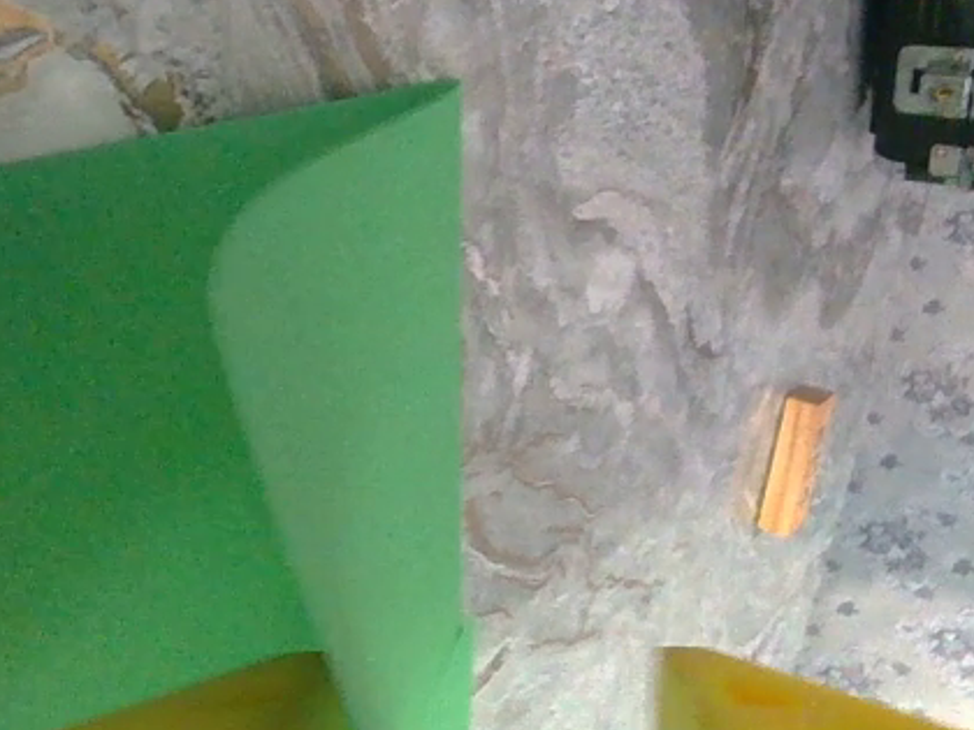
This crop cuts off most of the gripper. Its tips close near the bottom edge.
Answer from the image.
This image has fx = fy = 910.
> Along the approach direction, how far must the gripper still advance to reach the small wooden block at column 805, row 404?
Still 26 cm.
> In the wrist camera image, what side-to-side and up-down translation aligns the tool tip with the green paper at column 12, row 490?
Move the gripper 5 cm left and 2 cm up.
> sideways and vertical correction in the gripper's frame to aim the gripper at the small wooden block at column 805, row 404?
The in-plane displacement from the gripper axis to the small wooden block at column 805, row 404 amounts to 13 cm right and 11 cm down.
